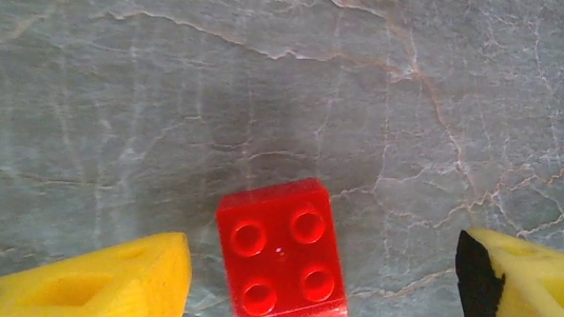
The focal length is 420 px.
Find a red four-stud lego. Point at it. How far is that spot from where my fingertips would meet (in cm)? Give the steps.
Where the fingertips would meet: pixel (319, 252), depth ~ 9.4 cm
Red four-stud lego: pixel (283, 263), depth ~ 11.2 cm
Forward = object depth - fingertip depth = 11.2 - 9.4 = 1.8 cm
Right of the fingertips ~ -1.0 cm
Down from the fingertips ~ 1.0 cm
Distance = sqrt(forward**2 + right**2 + down**2) = sqrt(1.8**2 + (-1.0)**2 + 1.0**2) = 2.3 cm
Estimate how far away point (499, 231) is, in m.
0.145
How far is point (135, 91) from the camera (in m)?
0.128
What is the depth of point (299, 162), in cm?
13.5
